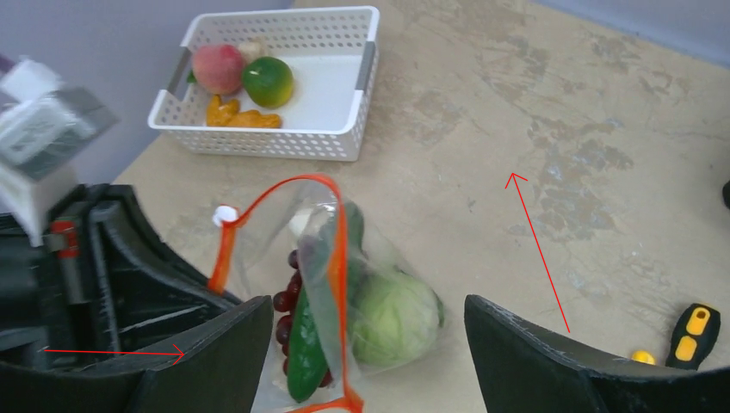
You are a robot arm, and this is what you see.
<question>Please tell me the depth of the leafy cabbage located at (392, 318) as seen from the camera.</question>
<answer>13 inches</answer>
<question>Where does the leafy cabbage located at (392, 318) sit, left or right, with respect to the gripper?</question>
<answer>right</answer>
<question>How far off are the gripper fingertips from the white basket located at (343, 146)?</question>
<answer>14 inches</answer>
